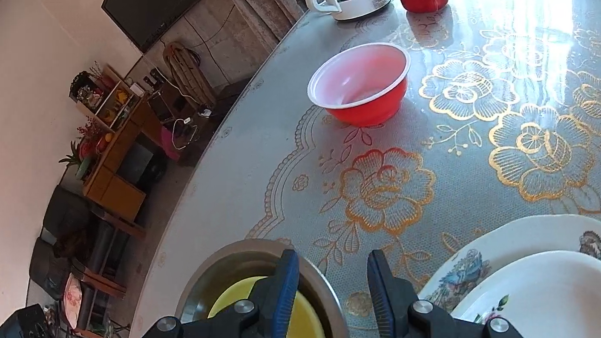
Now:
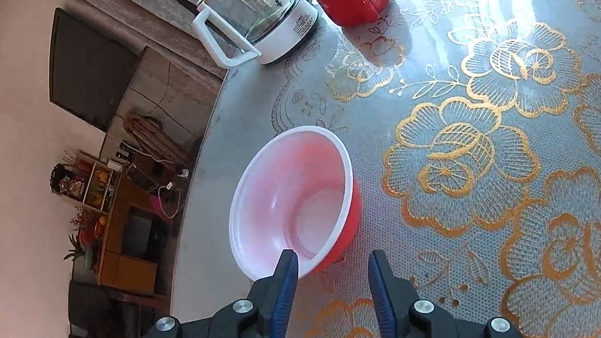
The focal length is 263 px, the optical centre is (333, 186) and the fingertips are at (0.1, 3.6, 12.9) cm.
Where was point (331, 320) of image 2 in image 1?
[365, 161]
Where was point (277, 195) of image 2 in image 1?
[349, 77]
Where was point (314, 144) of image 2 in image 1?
[382, 56]
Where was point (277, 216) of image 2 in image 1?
[343, 92]
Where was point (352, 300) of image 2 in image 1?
[385, 148]
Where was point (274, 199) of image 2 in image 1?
[347, 79]
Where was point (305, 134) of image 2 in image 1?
[379, 47]
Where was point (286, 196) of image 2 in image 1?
[353, 83]
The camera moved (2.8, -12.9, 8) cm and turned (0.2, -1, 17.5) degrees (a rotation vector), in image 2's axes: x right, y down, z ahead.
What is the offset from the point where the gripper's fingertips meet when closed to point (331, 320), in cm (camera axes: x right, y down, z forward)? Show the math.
Same point in image 1: (365, 161)
Lens distortion: too large to triangulate
Estimated depth ≈ 17.3 cm
Right of the camera ≈ -0.1 cm
Down from the camera ≈ 9.8 cm
Offset = (right, down, depth) − fingertips = (-0.1, 9.8, 17.3) − (0.1, 3.6, 12.9) = (-0.2, 6.2, 4.4) cm
Is that point where the fingertips would close? no
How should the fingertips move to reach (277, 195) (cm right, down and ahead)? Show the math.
Same point in image 1: (349, 77)
Lens distortion: small
Without the rotation = (349, 77) rotated by (-0.2, 1, -17.5) degrees = (320, 78)
Disparity in y = 78 − 195 = -117 px
Pixels from centre = 78 − 186 = -108 px
Depth = (focal length × move down − pixels from centre × move ahead) / disparity = (263 × (-12.9) − (-108) × 8) / (-117) = (-3392.7 − (-864)) / (-117) = -2528.7 / (-117) = 21.6 cm
Right of the camera = (x − centre x) × depth / focal length = (277 − 333) × 21.6 / 263 = -4.6 cm
Down from the camera = (y − centre y) × depth / focal length = (195 − 186) × 21.6 / 263 = 0.7 cm
Offset = (right, down, depth) − fingertips = (-4.6, 0.7, 21.6) − (0.1, 3.6, 12.9) = (-4.7, -2.9, 8.7) cm
Is that point where the fingertips would close? no
